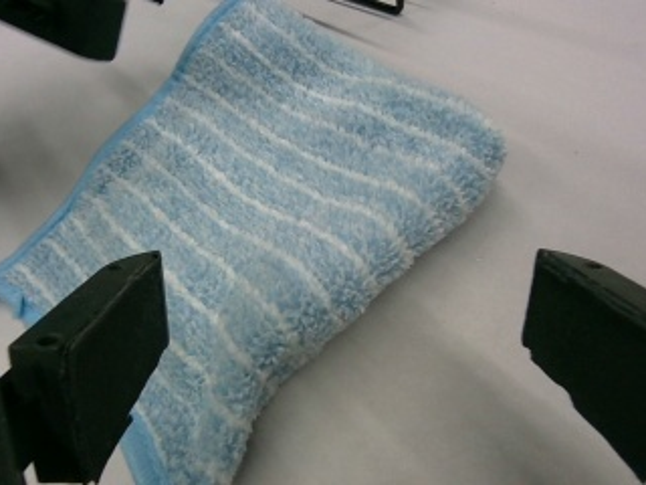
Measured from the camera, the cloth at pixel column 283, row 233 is 15.5 centimeters away.
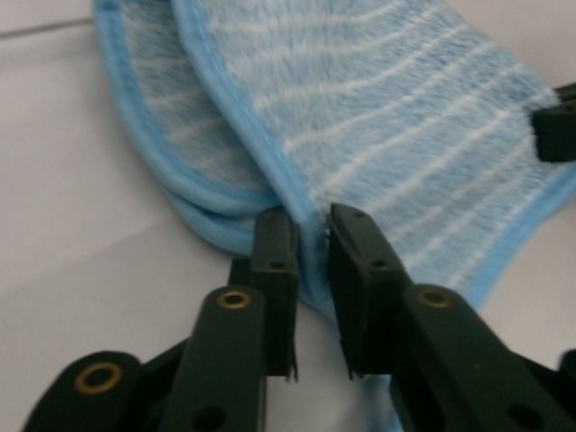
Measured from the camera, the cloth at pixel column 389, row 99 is 15.7 centimeters away.
